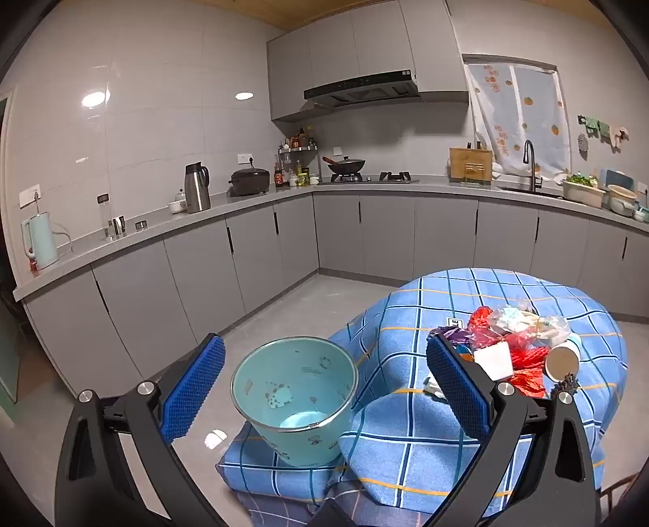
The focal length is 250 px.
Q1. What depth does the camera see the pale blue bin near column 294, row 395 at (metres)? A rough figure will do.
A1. 0.53

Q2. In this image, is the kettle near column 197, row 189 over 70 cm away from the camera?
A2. Yes.

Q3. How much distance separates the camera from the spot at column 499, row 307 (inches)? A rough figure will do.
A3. 19

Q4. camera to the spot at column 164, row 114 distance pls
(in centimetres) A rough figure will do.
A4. 126

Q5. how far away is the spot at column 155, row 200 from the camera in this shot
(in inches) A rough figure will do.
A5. 55

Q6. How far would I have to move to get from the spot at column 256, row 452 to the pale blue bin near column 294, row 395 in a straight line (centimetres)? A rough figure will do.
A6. 17

